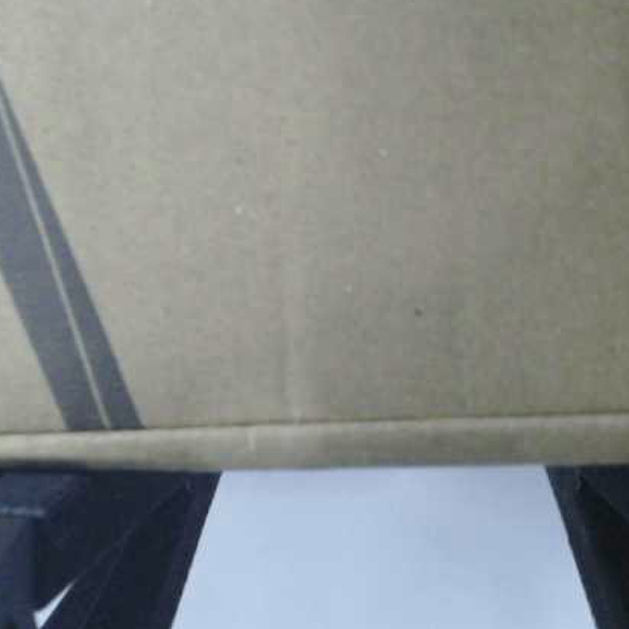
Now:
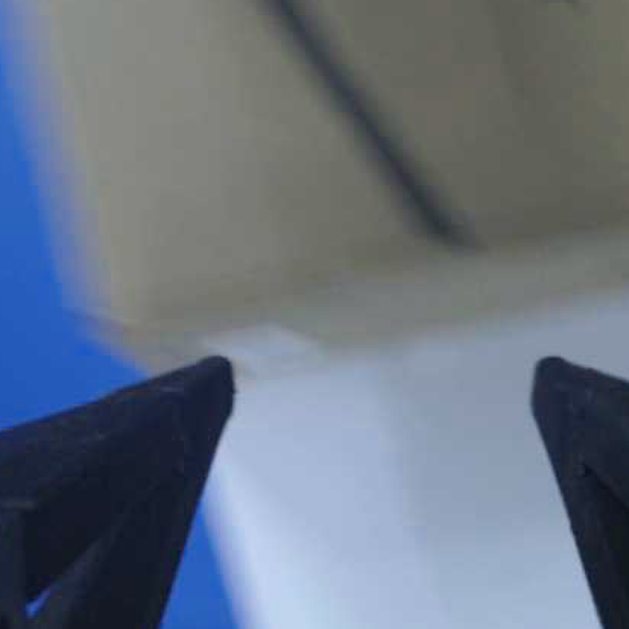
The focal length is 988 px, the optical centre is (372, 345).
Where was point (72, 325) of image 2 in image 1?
out of view
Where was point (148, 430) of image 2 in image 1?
on the gripper
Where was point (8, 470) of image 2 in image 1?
on the gripper
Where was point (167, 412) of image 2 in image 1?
on the gripper
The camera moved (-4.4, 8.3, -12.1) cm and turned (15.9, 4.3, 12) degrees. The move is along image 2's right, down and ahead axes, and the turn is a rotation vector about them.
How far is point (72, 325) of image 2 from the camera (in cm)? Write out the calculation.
Match in image 1: out of view, so can't triangulate
Depth ~ 34.7 cm
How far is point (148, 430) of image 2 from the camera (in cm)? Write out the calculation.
Match in image 1: it moves with the camera, so can't triangulate
Depth ~ 12.0 cm
